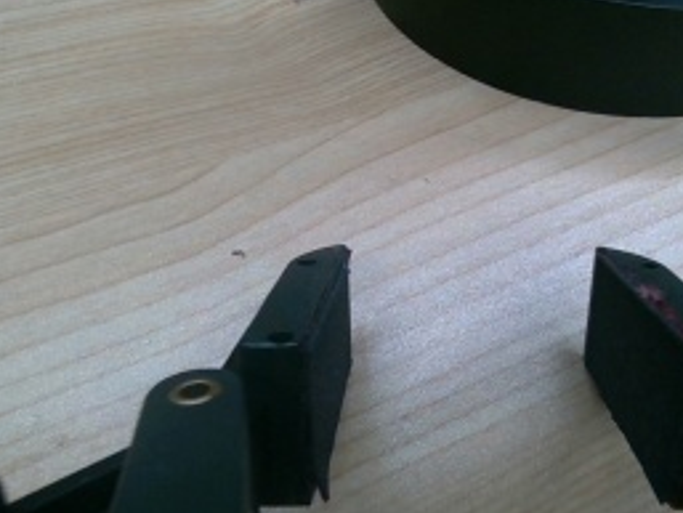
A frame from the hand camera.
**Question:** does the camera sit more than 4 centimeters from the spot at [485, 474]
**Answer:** Yes

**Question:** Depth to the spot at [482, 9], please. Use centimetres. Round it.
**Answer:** Around 13 centimeters

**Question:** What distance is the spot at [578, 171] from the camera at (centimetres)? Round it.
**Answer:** Around 13 centimeters

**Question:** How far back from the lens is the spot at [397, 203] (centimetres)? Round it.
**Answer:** Around 13 centimeters

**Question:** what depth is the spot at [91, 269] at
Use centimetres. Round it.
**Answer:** Around 13 centimeters

